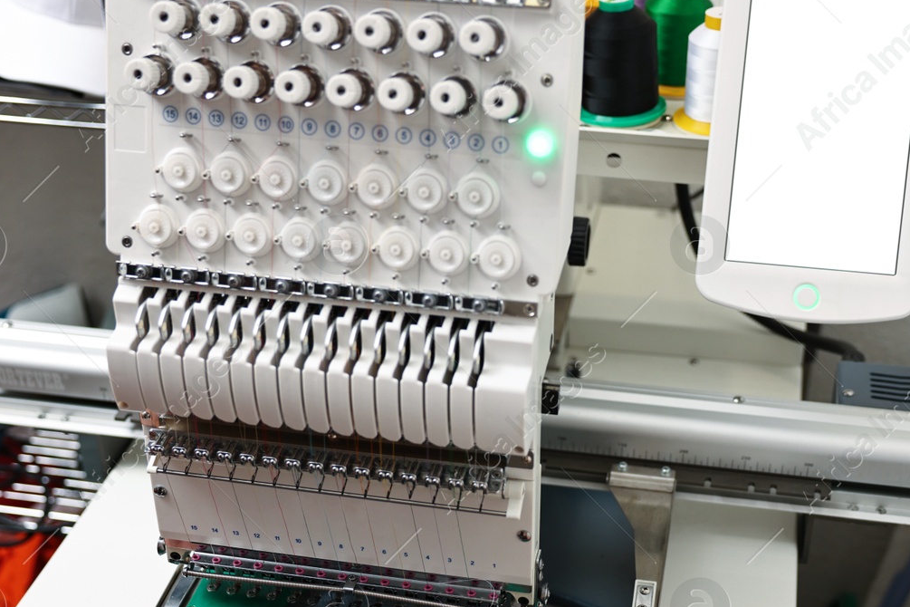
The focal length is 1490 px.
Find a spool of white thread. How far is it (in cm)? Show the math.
Pixel: (701, 74)
Endpoints: (694, 134), (712, 8)
Span in the image = sqrt((712 - 694)^2 + (134 - 8)^2) = 127 px
True span ≈ 9.9 cm
Distance = focal length * true span / span in the image = 1490 * 9.9 / 127 = 116.1 cm
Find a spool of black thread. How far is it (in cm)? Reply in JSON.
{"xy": [620, 66], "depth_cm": 116.1}
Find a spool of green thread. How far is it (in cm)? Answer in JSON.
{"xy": [676, 25], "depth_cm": 120.0}
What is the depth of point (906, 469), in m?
1.160
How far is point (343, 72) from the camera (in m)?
0.963
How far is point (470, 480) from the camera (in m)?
1.037
